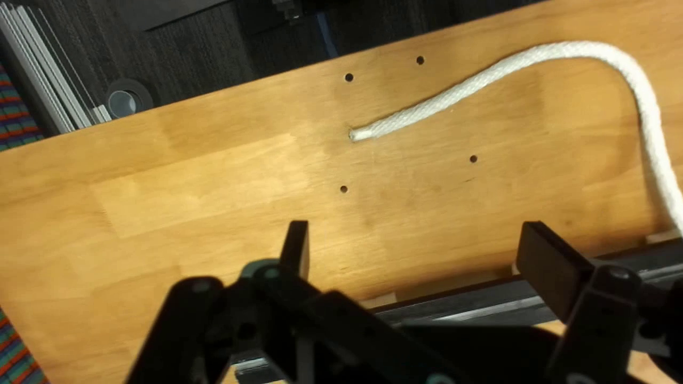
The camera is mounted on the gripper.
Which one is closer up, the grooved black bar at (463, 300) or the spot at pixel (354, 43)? grooved black bar at (463, 300)
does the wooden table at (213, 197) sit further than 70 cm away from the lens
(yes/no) No.
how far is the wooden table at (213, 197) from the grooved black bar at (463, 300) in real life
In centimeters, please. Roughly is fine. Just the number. 33
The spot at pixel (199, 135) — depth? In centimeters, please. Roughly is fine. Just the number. 47
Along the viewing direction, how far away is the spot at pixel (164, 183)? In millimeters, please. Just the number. 489
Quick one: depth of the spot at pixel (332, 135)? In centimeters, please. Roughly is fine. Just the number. 46
